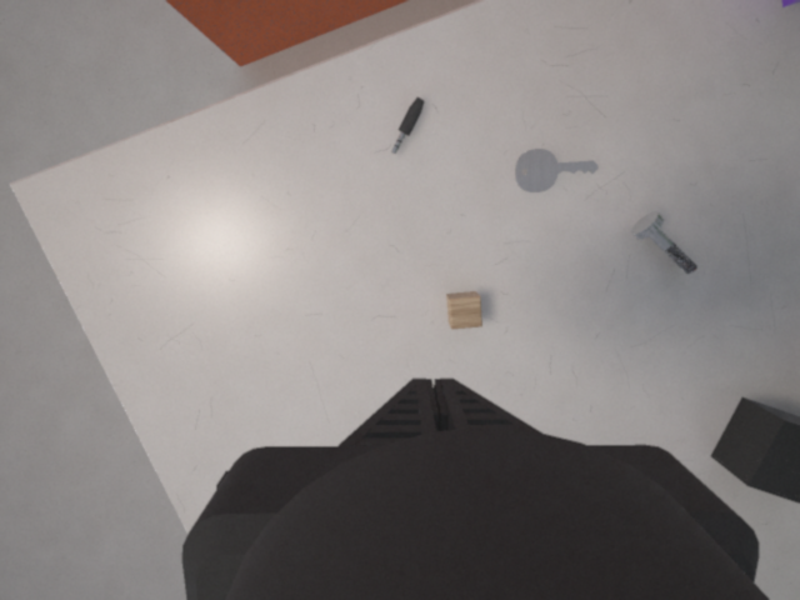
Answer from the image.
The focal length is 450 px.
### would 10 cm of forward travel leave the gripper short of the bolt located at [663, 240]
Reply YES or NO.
YES.

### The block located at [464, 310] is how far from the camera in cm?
28.3 cm.

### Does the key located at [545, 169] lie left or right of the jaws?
Right.

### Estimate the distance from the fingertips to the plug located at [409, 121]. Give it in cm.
19.4 cm.

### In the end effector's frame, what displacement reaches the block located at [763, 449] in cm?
Right by 22.4 cm, down by 9.4 cm and forward by 13.3 cm.

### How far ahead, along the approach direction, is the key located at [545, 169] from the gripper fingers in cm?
16.5 cm.

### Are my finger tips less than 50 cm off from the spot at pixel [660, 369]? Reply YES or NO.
YES.

